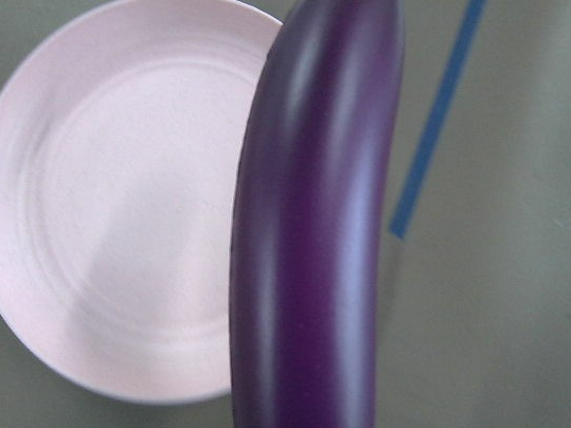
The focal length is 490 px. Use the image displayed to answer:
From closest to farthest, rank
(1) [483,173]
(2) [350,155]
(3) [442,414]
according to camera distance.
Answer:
(2) [350,155], (3) [442,414], (1) [483,173]

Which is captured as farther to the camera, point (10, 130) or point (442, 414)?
point (10, 130)

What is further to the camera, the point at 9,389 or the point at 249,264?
the point at 9,389

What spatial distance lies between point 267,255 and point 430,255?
0.700ft

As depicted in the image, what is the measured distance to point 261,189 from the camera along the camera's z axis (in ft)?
0.343

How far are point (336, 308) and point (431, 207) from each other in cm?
21.6

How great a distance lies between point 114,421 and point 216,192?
14.9 centimetres

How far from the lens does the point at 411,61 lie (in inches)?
12.81

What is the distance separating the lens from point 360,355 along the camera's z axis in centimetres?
10.8

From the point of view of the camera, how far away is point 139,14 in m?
0.322

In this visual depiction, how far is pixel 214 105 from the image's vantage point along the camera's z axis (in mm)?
318

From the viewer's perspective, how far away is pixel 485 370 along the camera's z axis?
28.1 centimetres

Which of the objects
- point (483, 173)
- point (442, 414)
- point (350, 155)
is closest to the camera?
point (350, 155)

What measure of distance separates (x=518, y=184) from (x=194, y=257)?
0.202m

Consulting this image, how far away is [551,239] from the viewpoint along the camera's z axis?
0.971ft

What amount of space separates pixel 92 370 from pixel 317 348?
0.744 ft

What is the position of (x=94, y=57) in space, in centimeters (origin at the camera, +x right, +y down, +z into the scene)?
(-12.5, -10.3, 32.1)

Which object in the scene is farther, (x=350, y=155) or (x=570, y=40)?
(x=570, y=40)

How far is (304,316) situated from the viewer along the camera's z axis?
101 millimetres

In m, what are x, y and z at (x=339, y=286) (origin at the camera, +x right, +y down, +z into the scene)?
(0.011, 0.015, 0.103)

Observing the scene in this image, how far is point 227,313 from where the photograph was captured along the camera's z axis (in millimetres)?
289

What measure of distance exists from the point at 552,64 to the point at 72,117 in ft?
1.022

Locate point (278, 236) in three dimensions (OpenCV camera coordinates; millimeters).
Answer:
(-2, 5, 102)
